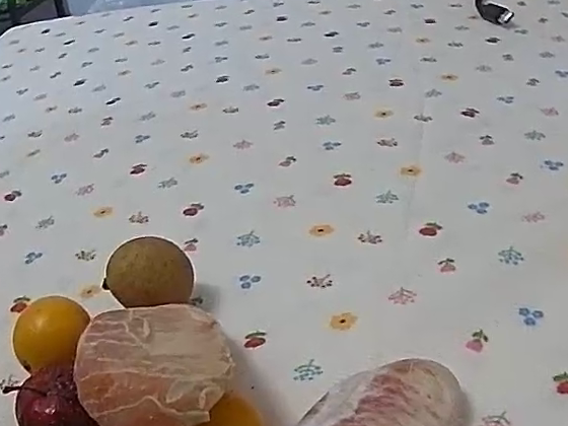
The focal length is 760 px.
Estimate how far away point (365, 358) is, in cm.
21.0
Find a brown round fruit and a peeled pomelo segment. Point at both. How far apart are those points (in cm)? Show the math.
Brown round fruit: at (147, 273), depth ~ 21.5 cm
Peeled pomelo segment: at (153, 368), depth ~ 16.2 cm
Offset in the image plane ~ 2.9 cm
Depth offset = 21.5 - 16.2 = 5.3 cm
Distance = sqrt(offset in the image plane**2 + depth offset**2) = sqrt(2.9**2 + 5.3**2) = 6.0 cm
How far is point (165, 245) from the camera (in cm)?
22.1
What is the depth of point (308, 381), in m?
0.206
